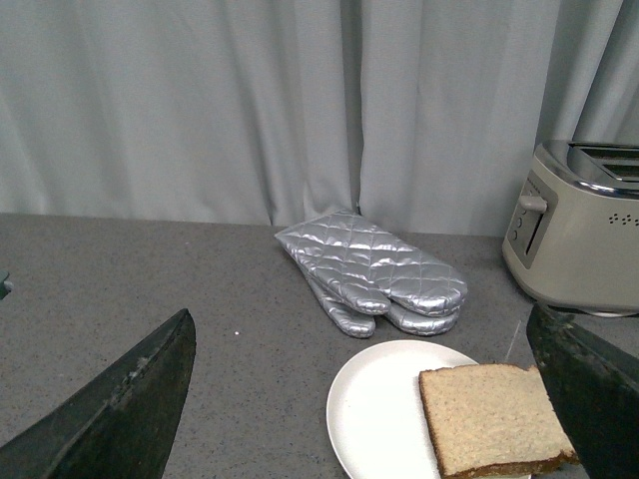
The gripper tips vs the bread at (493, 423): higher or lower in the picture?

The gripper tips are higher in the picture.

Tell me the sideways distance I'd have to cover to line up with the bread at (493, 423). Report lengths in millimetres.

Probably 153mm to the right.

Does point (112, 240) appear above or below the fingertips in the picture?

In the picture, point (112, 240) is above the fingertips.

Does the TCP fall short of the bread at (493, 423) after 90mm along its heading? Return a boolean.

True

